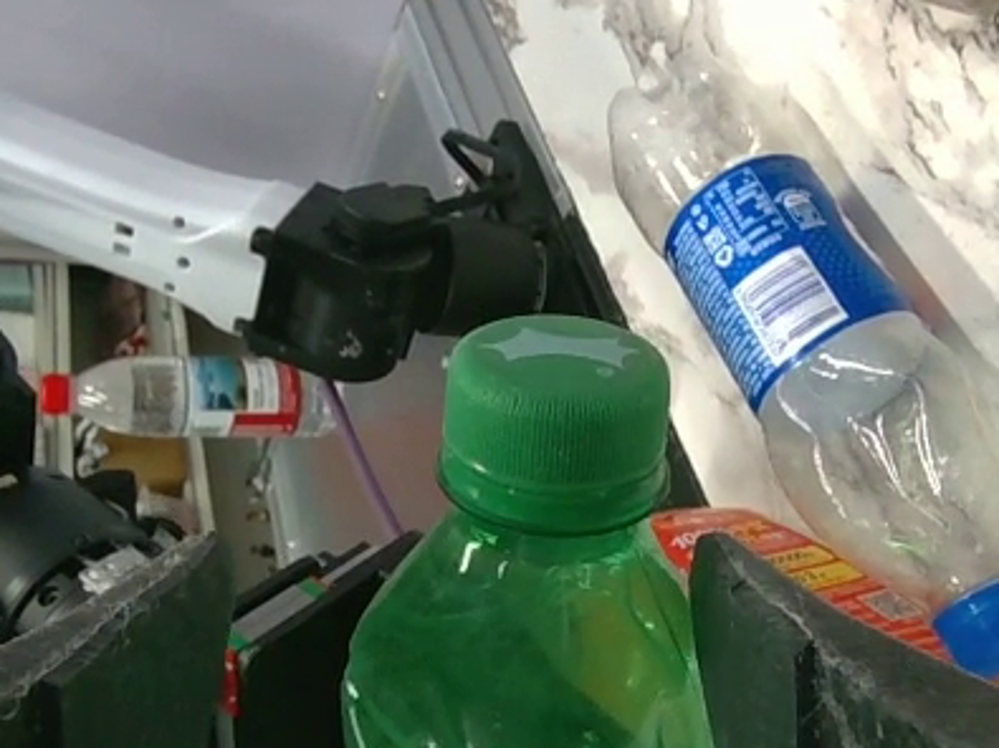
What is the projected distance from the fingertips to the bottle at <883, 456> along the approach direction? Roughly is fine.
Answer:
roughly 86 millimetres
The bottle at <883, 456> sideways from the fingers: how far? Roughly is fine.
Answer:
right 112 millimetres
